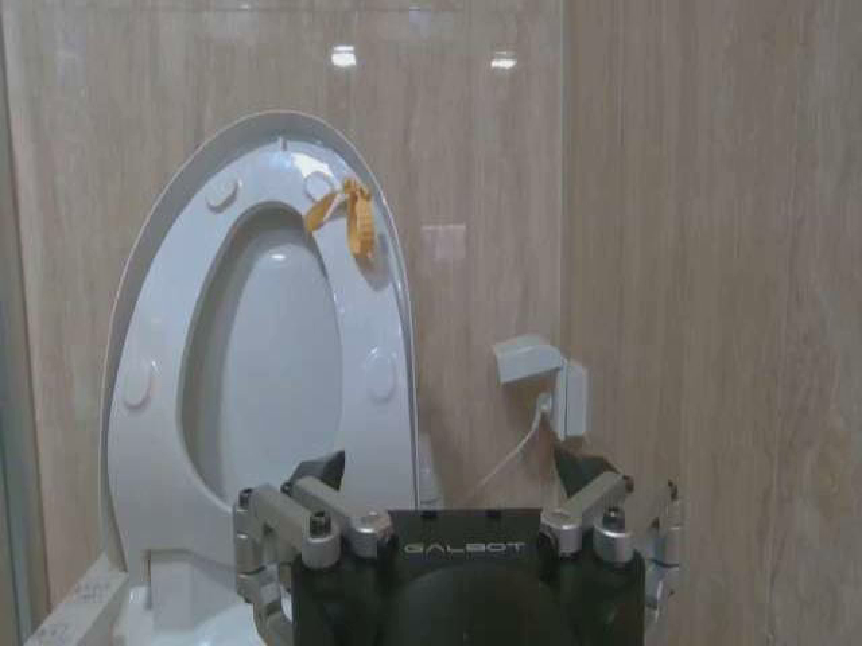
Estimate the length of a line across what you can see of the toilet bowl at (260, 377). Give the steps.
Actual span ≈ 37.9 cm
Edge pixels: (104, 385), (412, 370)
Apparent span = √((412 − 104)² + (385 − 370)²) = 308 px
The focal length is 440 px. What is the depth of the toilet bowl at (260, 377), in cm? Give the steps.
Depth = focal length × actual span ÷ apparent span = 440 × 37.9 ÷ 308 = 54.1 cm
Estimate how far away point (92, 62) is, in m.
0.832
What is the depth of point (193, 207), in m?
0.577
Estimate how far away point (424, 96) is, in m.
0.855
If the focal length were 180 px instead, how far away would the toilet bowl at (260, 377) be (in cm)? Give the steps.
Depth = focal length × actual span ÷ apparent span = 180 × 37.9 ÷ 308 = 22.1 cm
